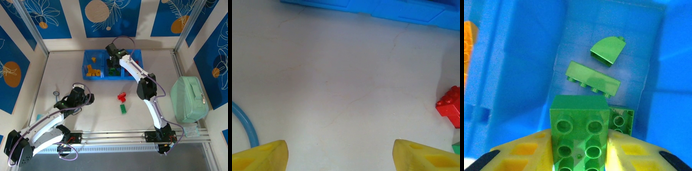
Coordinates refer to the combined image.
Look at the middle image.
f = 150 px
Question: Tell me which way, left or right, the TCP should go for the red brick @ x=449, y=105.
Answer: right

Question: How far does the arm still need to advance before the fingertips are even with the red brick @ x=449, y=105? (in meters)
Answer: 0.131 meters

